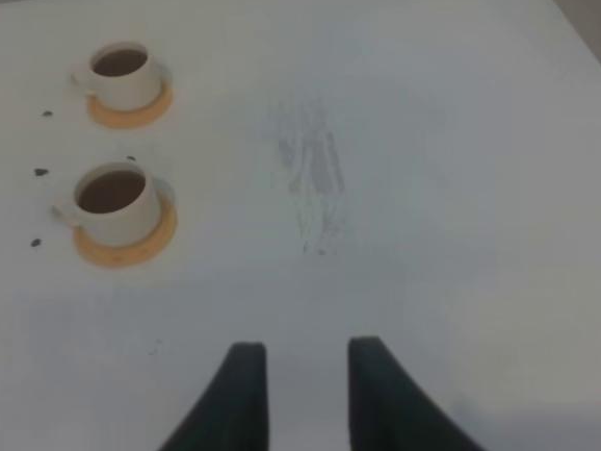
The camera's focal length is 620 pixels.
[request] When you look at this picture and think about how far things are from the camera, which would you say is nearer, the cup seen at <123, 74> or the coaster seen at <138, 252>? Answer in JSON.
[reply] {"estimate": "coaster"}
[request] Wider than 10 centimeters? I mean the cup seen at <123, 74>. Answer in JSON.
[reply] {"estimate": false}
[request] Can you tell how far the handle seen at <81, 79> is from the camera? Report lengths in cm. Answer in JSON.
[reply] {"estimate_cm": 51.2}
